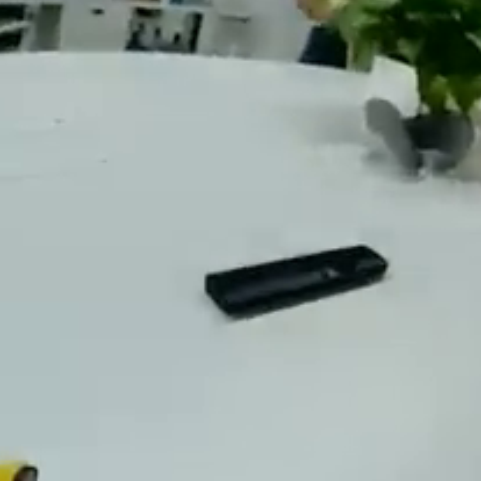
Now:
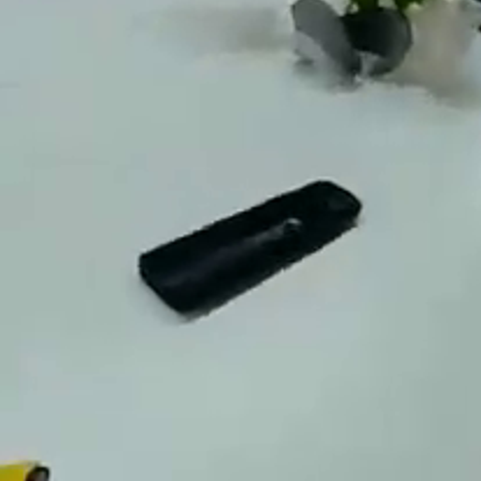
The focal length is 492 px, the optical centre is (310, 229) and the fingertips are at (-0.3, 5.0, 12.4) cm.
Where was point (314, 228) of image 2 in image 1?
[347, 276]
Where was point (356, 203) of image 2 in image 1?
[383, 263]
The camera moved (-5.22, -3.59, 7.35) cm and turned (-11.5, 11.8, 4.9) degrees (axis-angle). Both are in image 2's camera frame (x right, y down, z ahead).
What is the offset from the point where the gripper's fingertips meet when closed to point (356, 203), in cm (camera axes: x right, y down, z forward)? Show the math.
In image 1: (383, 263)
Lens distortion: small
Without the rotation = (383, 263) rotated by (11.5, -11.8, -4.9) degrees = (279, 162)
Disparity in x = 279 - 356 = -77 px
Pixels from centre = 279 - 310 = -31 px
Depth = (focal length * move right - pixels from centre * move ahead) / disparity = (492 * (-5.22) - (-31) * 7.35) / (-77) = (-2568.24 - (-227.85)) / (-77) = -2340.39 / (-77) = 30.4 cm
Right of the camera = (x - centre x) * depth / focal length = (356 - 310) * 30.4 / 492 = 2.8 cm
Down from the camera = (y - centre y) * depth / focal length = (203 - 229) * 30.4 / 492 = -1.6 cm
From the fingertips = (right, down, depth) - fingertips = (2.8, -1.6, 30.4) - (-0.3, 5.0, 12.4) = (3.1, -6.6, 18.0) cm
If I closed now, would that point be between the fingertips? no
